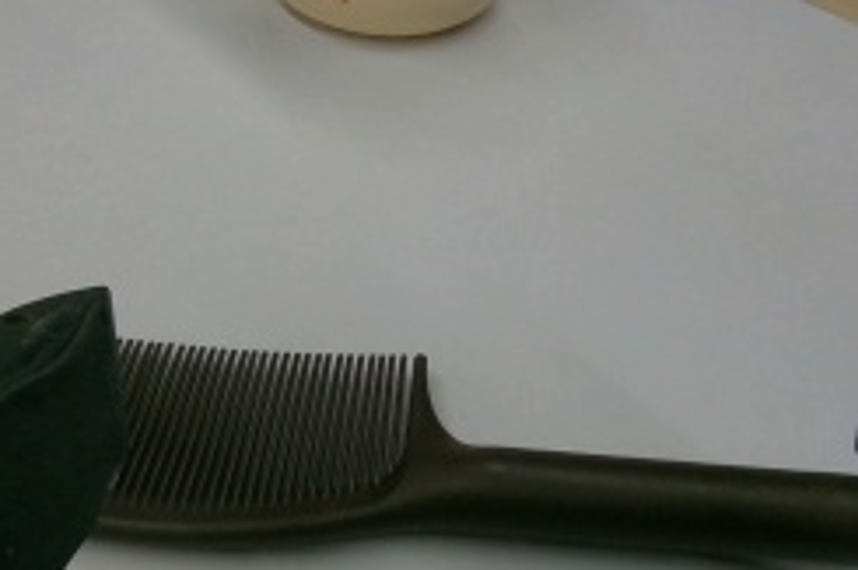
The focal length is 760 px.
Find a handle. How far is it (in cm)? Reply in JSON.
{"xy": [495, 491], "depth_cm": 15.7}
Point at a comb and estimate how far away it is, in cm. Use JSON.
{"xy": [288, 445], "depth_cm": 16.8}
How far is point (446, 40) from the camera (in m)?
0.31
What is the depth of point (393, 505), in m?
0.16
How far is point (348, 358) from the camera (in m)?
0.19
